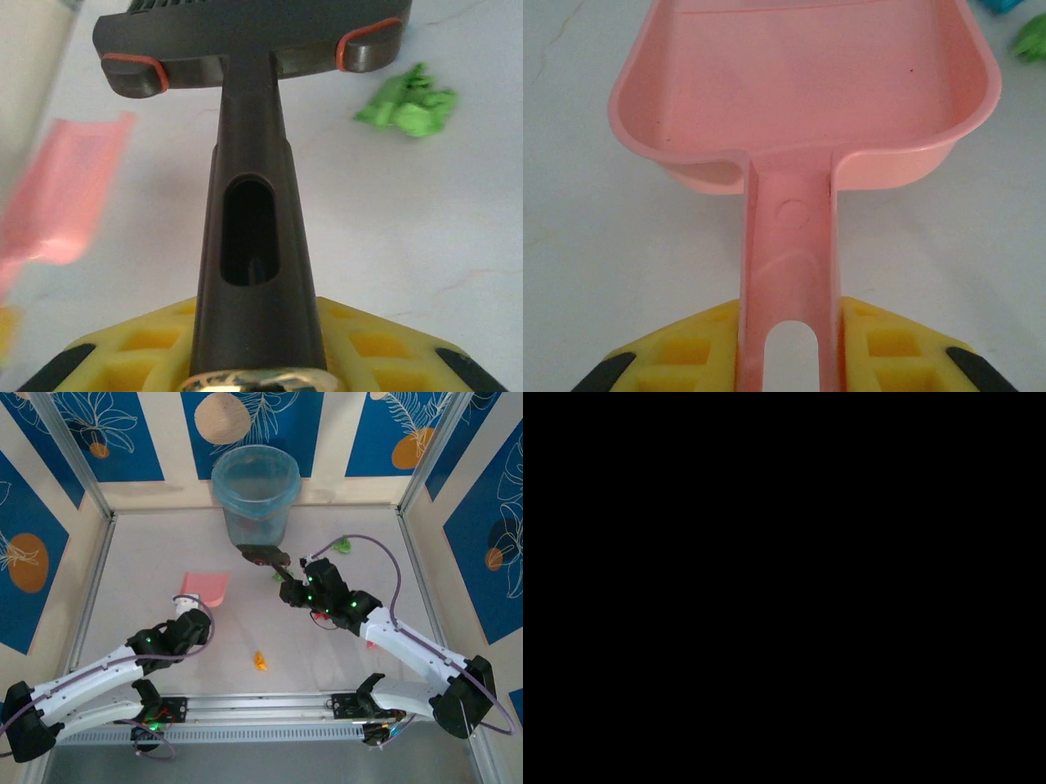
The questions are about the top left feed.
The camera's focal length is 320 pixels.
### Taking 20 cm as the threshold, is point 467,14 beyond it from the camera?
Yes

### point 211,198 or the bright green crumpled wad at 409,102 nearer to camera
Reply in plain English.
The closer one is point 211,198.

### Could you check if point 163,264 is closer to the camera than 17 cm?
No

